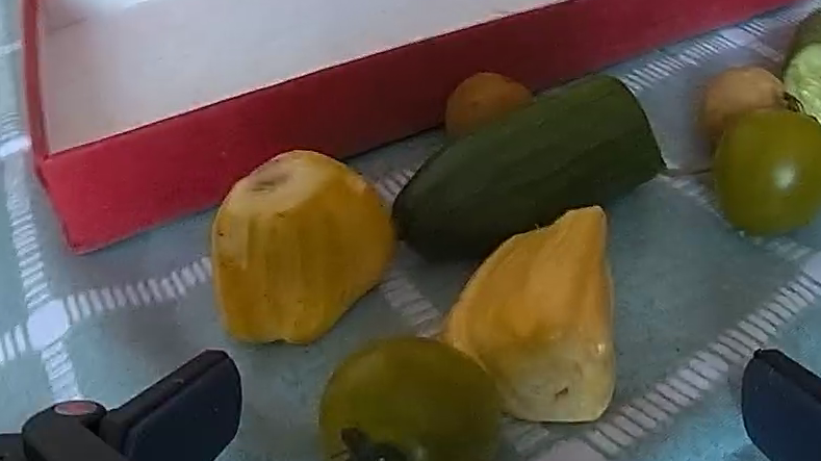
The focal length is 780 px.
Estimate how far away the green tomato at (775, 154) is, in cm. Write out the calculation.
True span ≈ 3.3 cm
Edges: (775, 109), (775, 233)
Span in pixels = 233 - 109 = 124 px
Distance from the camera = focal length × true span / span in pixels = 780 × 3.3 / 124 = 20.8 cm
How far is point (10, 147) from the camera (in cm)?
25.0
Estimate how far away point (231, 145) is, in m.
0.208
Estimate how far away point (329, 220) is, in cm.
17.0
